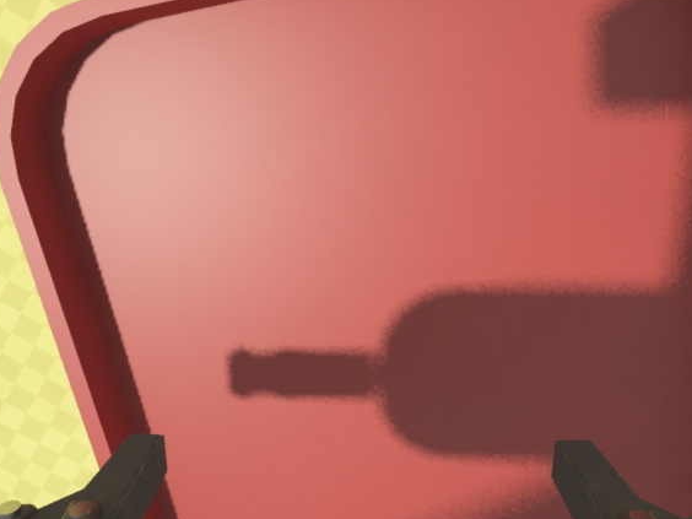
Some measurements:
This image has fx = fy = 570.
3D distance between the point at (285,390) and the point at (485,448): 7.3cm.
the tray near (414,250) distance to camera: 18.1cm.
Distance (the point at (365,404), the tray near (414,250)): 5.6cm.
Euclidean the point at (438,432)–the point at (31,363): 14.4cm.
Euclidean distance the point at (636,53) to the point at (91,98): 16.0cm.
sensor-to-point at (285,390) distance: 19.5cm.
